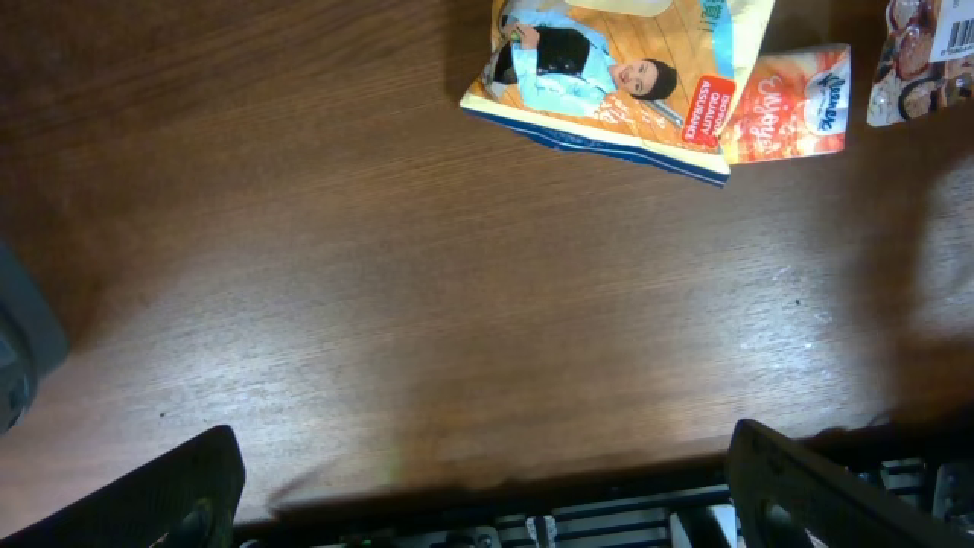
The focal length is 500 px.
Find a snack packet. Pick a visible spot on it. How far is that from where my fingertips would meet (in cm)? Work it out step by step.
Where the fingertips would meet: at (483, 450), depth ~ 9.5 cm
Snack packet: at (614, 82), depth ~ 21.7 cm
Ahead = object depth - fingertip depth = 21.7 - 9.5 = 12.2 cm
Right of the fingertips ~ 5.6 cm
Down from the fingertips ~ -11.9 cm
Distance = sqrt(ahead**2 + right**2 + down**2) = sqrt(12.2**2 + 5.6**2 + (-11.9)**2) = 17.9 cm
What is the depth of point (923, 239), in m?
0.29
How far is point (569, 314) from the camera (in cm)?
32.3
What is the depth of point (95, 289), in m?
0.33
